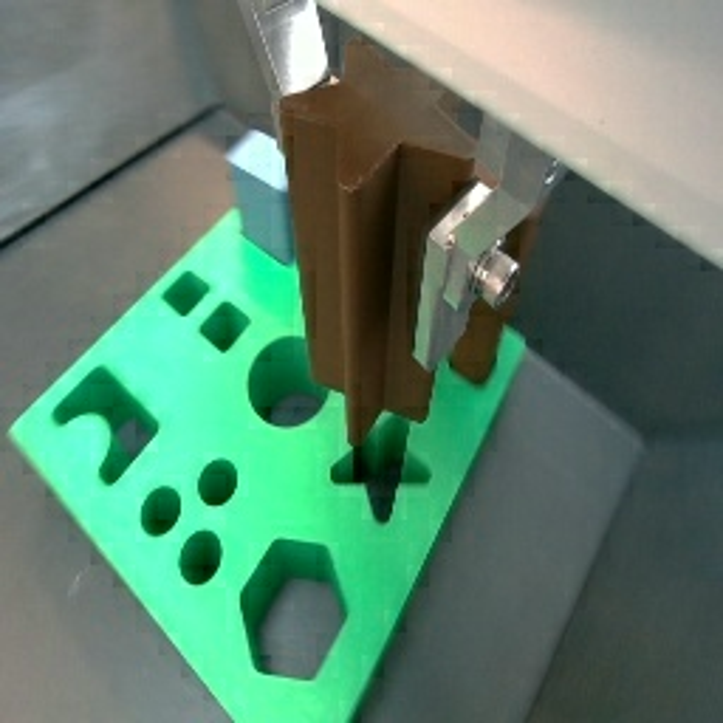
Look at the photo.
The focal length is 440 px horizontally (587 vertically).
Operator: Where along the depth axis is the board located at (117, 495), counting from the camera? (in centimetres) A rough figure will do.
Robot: Estimated at 24 cm.
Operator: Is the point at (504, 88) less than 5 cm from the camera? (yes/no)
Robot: no
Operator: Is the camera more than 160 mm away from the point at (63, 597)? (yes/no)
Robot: yes
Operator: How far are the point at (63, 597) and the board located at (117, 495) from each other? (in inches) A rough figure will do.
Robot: About 3 in apart.
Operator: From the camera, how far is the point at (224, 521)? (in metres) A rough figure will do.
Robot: 0.23 m, roughly.
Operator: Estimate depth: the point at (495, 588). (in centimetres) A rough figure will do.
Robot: Depth: 27 cm.
